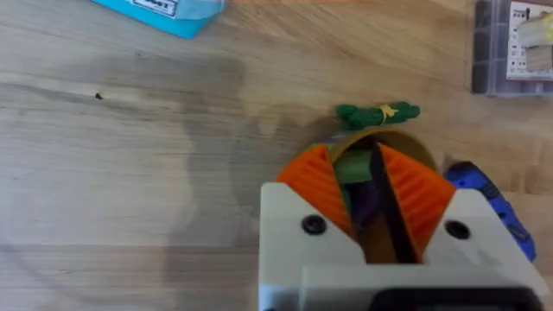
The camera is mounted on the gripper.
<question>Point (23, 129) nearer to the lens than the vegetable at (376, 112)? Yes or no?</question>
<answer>Yes.</answer>
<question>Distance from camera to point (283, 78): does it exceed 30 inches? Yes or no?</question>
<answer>No.</answer>
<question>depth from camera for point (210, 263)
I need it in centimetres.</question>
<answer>From the lens, point (210, 263) is about 32.9 centimetres away.</answer>
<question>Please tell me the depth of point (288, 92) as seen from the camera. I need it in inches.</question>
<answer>Relative to the camera, point (288, 92) sits at a depth of 13.3 inches.</answer>
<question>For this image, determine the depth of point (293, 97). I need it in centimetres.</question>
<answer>The distance from the camera to point (293, 97) is 34.2 centimetres.</answer>
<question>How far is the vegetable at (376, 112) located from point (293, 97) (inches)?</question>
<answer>distance from the vegetable at (376, 112) to point (293, 97) is roughly 3.9 inches</answer>
